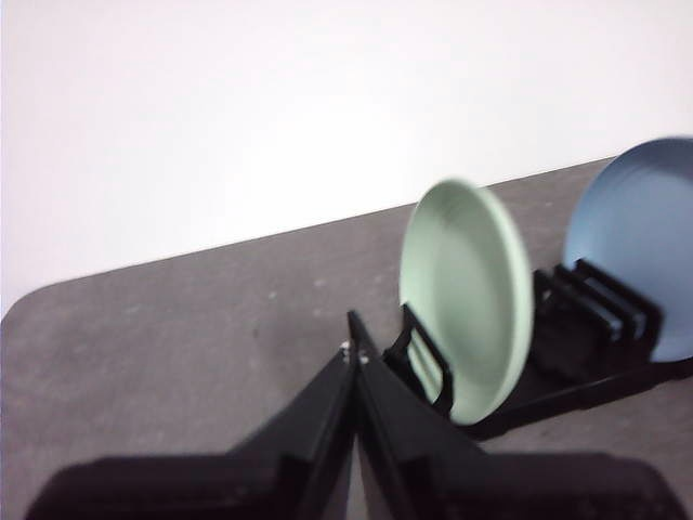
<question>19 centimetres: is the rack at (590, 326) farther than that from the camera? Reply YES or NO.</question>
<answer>YES</answer>
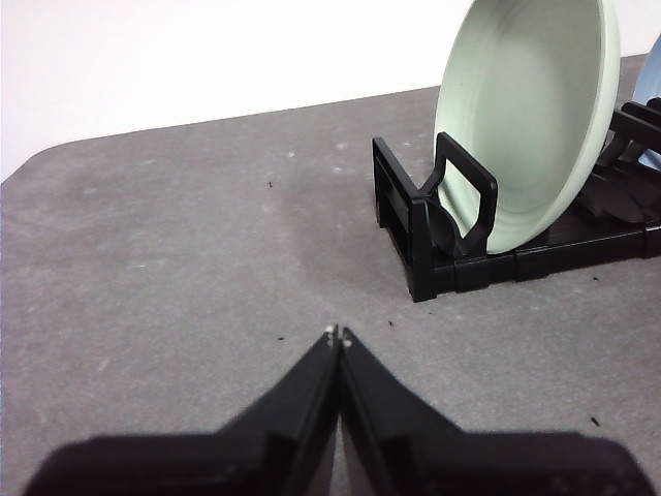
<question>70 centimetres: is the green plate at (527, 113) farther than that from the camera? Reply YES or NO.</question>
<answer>NO</answer>
